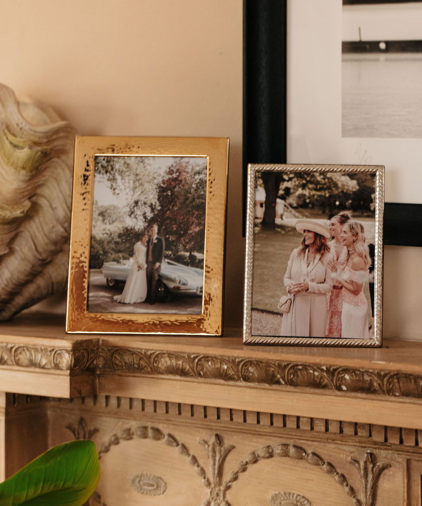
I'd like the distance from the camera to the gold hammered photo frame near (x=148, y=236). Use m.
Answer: 0.797 meters, roughly.
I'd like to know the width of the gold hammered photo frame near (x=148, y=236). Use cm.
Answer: About 17.0 centimeters, judging by the image.
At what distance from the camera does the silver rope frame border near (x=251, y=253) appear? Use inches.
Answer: Depth: 30.1 inches.
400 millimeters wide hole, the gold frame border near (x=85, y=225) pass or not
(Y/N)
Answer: Y
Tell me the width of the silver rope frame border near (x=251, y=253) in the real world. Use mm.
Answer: 143 millimeters wide.
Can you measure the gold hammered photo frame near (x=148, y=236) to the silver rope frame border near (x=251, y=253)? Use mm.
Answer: Around 118 millimeters.
